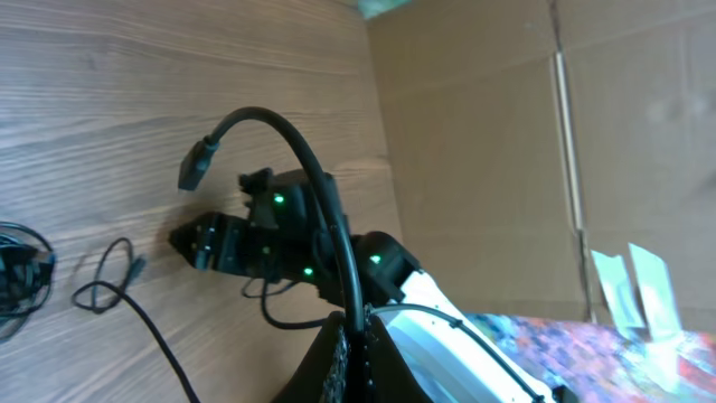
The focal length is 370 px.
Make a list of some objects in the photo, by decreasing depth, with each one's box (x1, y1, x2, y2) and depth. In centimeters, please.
1. cardboard box: [369, 0, 716, 330]; 85.5 cm
2. colorful patterned fabric: [468, 315, 716, 402]; 84.1 cm

